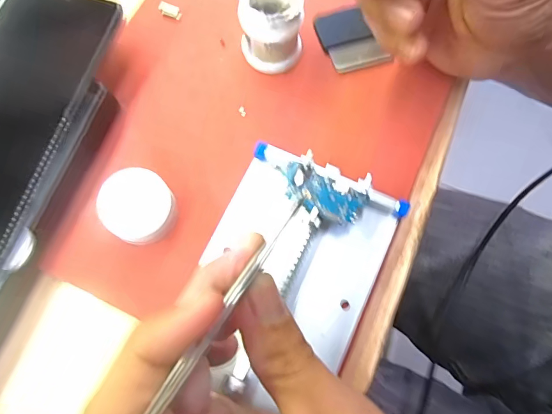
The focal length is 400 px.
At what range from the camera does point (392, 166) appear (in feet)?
0.70

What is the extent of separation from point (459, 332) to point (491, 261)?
6.9cm

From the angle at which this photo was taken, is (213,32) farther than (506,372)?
No

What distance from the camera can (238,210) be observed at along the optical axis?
0.667 feet

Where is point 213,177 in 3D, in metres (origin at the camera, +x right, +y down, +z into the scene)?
(-0.033, -0.015, 0.212)

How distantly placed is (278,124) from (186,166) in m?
0.06

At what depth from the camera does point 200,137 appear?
0.22 metres

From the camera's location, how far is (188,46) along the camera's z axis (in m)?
0.24

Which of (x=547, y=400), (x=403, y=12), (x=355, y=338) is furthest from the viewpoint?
(x=547, y=400)

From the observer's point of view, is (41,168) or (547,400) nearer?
(41,168)

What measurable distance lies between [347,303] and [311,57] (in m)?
0.14

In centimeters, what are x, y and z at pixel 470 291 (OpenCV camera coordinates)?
(16.1, 6.9, 33.1)

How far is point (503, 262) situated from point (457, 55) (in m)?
0.19

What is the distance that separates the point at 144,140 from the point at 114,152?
0.02 meters

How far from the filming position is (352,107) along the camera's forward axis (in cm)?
22.3

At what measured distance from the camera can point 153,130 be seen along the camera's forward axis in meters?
0.22

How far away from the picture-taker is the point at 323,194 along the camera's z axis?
0.19 m

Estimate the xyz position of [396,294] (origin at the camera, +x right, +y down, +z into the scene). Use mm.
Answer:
(62, 45, 205)

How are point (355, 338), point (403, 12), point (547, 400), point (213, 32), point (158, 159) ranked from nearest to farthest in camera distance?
point (403, 12) < point (355, 338) < point (158, 159) < point (213, 32) < point (547, 400)

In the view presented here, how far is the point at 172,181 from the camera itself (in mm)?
210

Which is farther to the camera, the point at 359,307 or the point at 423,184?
the point at 423,184

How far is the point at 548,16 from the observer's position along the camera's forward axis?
0.567 ft

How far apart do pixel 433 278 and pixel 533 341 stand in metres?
0.10
